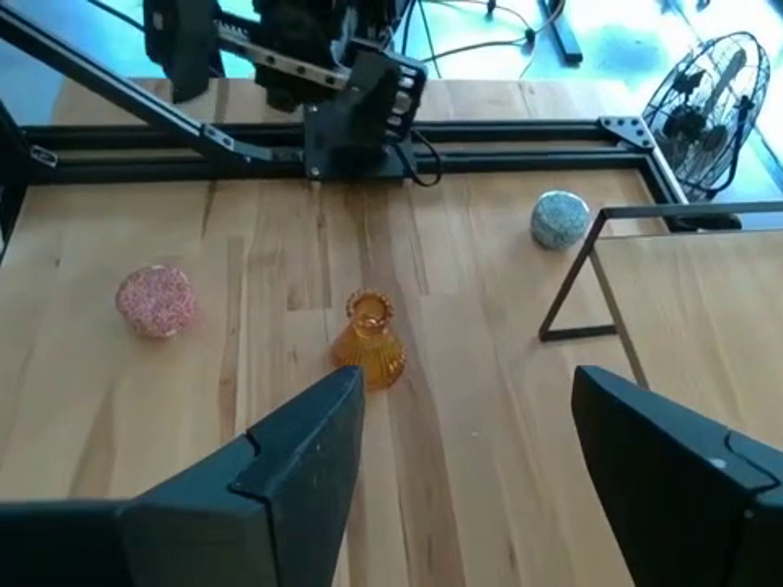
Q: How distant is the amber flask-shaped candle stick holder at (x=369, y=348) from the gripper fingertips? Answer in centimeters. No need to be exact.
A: 36
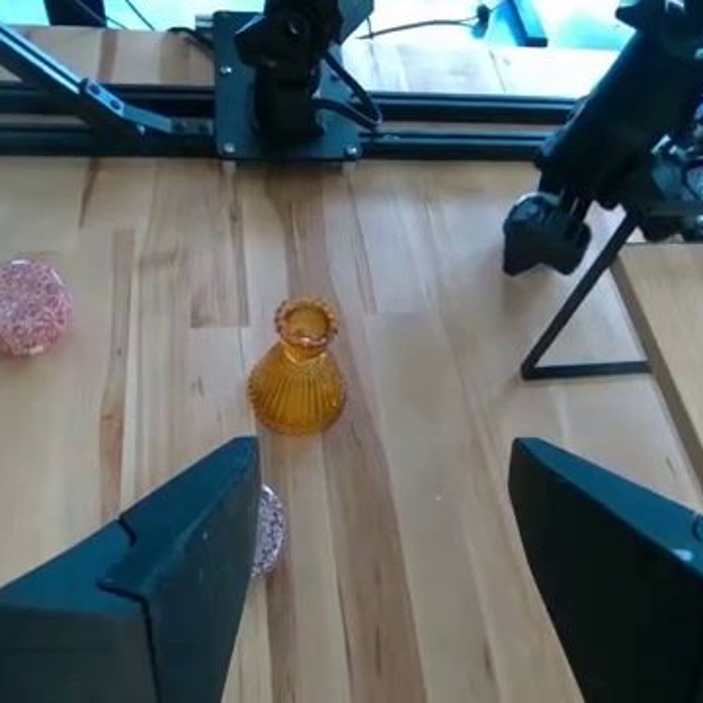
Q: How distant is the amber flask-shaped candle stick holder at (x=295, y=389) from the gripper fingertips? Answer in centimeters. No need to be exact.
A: 31
